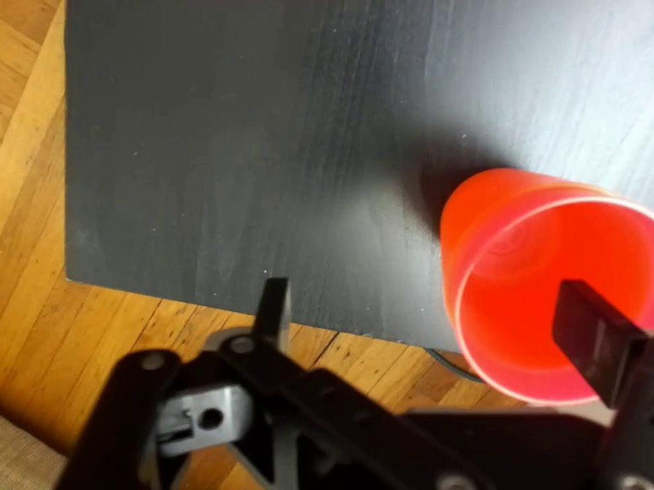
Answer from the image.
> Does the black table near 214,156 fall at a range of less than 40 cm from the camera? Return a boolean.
true
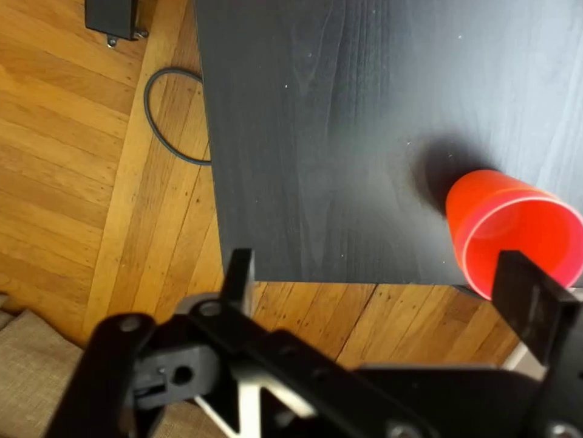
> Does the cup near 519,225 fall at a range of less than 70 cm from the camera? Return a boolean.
true
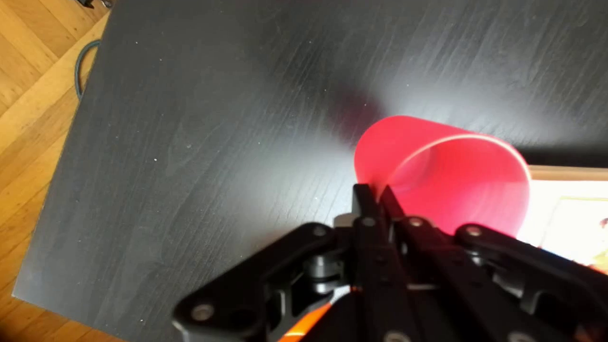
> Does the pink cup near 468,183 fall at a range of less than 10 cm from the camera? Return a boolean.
false
